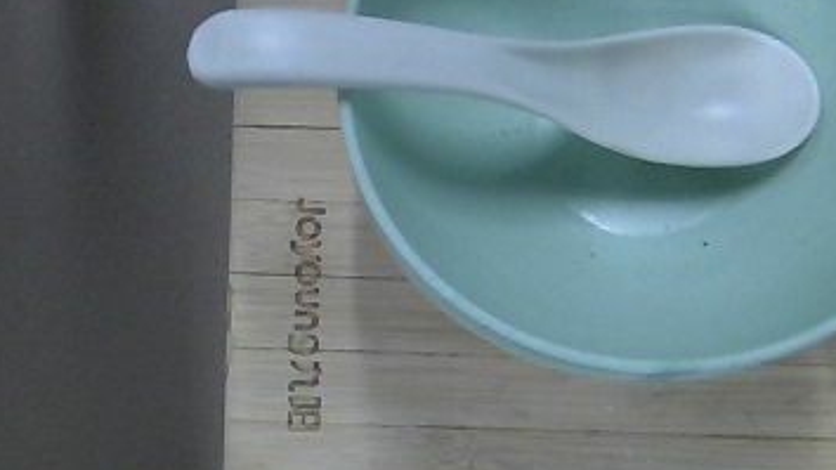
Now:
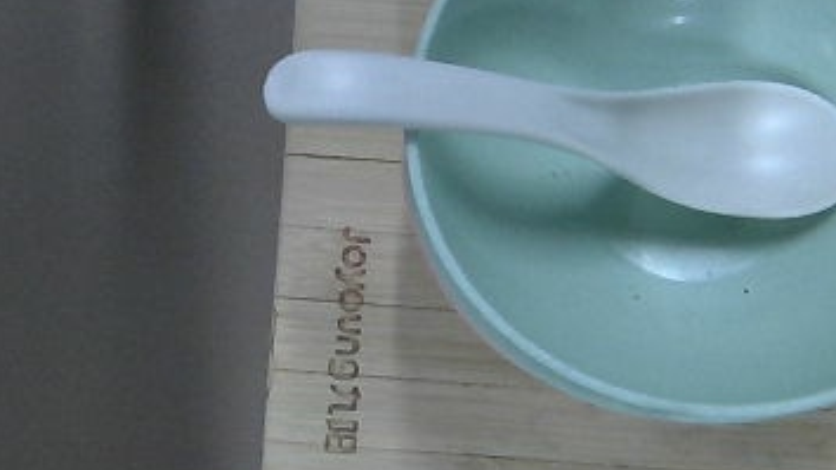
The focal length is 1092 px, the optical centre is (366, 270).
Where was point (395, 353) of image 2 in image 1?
[356, 325]
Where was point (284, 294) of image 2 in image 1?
[239, 269]
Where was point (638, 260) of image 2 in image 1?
[593, 218]
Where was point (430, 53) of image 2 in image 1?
[362, 7]
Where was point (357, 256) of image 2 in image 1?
[312, 227]
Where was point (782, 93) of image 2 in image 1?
[735, 36]
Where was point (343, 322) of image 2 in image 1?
[301, 296]
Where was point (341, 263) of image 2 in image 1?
[296, 235]
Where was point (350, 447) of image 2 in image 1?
[314, 424]
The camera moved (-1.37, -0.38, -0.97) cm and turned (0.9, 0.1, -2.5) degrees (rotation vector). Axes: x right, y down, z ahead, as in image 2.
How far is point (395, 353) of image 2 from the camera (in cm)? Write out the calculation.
Same point in image 1: (356, 325)
Lens distortion: small
Corrected for the turn = (356, 325) rotated by (-0.9, -0.1, 2.5) degrees = (351, 342)
Disparity in x = 351 - 395 = -44 px
Pixels from centre = 351 - 366 = -15 px
Depth = (focal length × move right - pixels from centre × move ahead) / disparity = (1092 × (-1.37) - (-15) × (-0.97)) / (-44) = (-1496.04 - 14.55) / (-44) = -1510.59 / (-44) = 34.3 cm
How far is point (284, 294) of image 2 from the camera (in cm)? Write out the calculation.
Same point in image 1: (239, 269)
Lens distortion: small
Corrected for the turn = (239, 269) rotated by (-0.9, -0.1, 2.5) degrees = (237, 281)
Disparity in x = 237 - 284 = -47 px
Pixels from centre = 237 - 366 = -129 px
Depth = (focal length × move right - pixels from centre × move ahead) / disparity = (1092 × (-1.37) - (-129) × (-0.97)) / (-47) = (-1496.04 - 125.13) / (-47) = -1621.17 / (-47) = 34.5 cm
